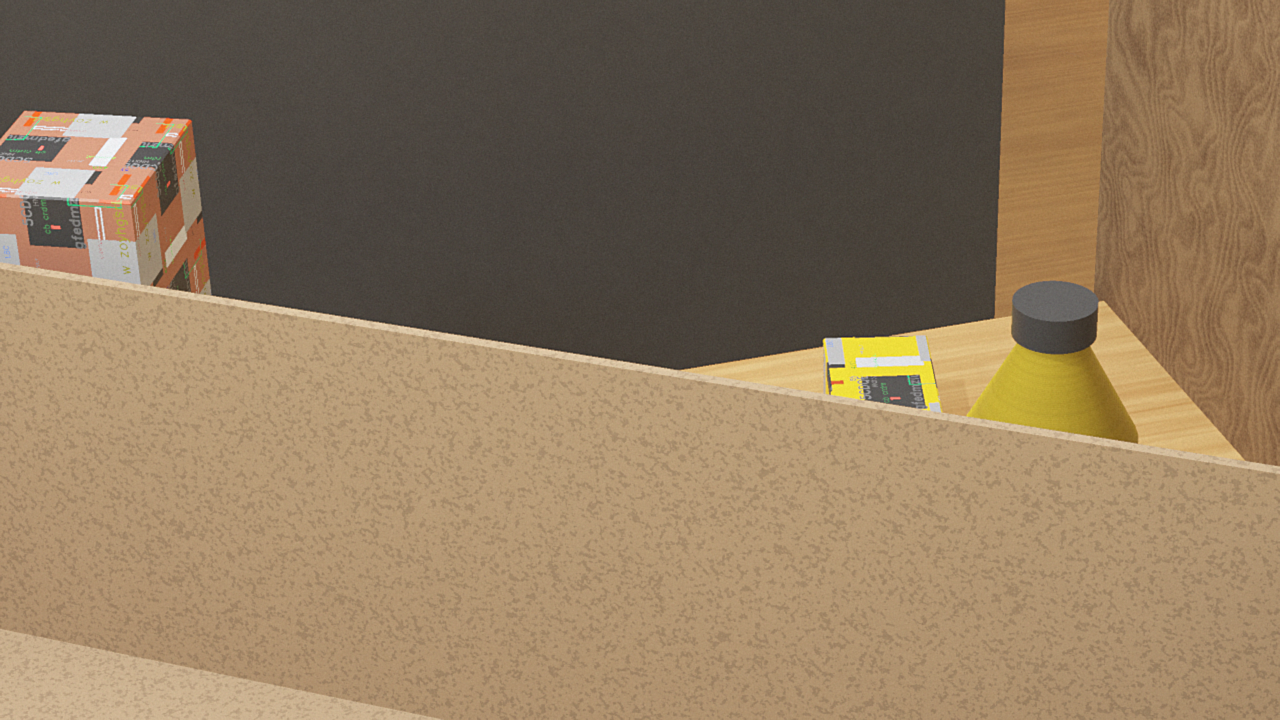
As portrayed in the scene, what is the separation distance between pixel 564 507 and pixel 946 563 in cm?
14.0

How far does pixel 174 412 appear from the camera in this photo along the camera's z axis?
1097mm

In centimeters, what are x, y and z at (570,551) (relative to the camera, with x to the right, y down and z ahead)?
(-2.5, 6.9, 106.2)

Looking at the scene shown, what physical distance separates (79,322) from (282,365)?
0.273ft

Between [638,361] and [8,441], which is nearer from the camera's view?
[8,441]

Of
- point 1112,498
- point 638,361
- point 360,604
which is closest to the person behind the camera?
point 1112,498

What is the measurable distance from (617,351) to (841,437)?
56.6 centimetres

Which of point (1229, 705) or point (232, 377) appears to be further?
point (232, 377)

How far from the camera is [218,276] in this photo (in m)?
1.473

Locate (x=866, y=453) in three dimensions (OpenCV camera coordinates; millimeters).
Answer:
(76, 31, 996)

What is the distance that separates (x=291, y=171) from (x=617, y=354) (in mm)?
209

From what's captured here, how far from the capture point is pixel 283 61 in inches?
56.22

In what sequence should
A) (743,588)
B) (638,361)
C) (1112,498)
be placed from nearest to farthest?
(1112,498) < (743,588) < (638,361)

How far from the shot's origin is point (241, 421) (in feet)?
3.567

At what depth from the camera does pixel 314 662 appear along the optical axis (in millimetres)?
1132

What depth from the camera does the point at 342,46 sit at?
1433 millimetres

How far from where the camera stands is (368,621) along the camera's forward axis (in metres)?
1.112

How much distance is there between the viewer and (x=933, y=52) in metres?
1.523

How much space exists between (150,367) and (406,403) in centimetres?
10.4

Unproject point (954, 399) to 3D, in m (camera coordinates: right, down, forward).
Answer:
(0.141, 0.018, 1.325)

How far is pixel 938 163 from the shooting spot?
1555 millimetres

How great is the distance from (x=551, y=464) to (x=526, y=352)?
45mm
